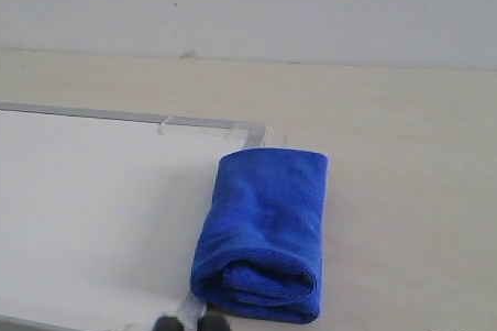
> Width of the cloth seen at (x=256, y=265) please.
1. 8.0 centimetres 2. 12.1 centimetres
1
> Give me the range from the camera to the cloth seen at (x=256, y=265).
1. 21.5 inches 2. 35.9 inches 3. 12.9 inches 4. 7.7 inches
3
